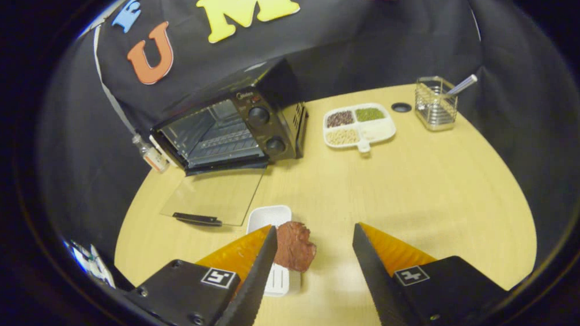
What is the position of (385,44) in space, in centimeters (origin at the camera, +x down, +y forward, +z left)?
(-47.2, 44.3, -31.2)

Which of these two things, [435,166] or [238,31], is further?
[238,31]

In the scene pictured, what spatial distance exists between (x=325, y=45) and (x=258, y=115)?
439 millimetres

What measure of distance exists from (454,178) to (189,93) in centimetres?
91.6

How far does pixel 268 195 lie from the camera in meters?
0.359

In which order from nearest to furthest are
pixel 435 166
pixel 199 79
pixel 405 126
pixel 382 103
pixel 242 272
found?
1. pixel 242 272
2. pixel 435 166
3. pixel 405 126
4. pixel 382 103
5. pixel 199 79

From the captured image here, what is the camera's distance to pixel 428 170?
0.256 m

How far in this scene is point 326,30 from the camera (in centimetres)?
44.6

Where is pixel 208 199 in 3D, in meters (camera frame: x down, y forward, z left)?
(0.101, 0.410, 0.198)

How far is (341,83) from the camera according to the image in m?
0.585

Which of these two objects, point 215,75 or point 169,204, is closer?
point 169,204

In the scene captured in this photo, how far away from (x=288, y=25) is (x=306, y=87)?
0.276 m

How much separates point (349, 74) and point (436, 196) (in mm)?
541

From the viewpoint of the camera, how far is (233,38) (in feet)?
1.620

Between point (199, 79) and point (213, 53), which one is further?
point (199, 79)

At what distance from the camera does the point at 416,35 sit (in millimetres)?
378

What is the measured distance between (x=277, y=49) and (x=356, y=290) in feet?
2.403

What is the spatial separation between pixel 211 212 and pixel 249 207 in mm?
104

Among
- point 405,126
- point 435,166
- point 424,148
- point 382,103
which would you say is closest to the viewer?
point 435,166

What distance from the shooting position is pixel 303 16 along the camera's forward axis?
419 mm

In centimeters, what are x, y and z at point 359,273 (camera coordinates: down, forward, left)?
(17.0, 18.9, -8.4)

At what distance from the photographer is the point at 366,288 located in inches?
6.63

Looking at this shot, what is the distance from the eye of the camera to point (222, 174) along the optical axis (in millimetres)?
463
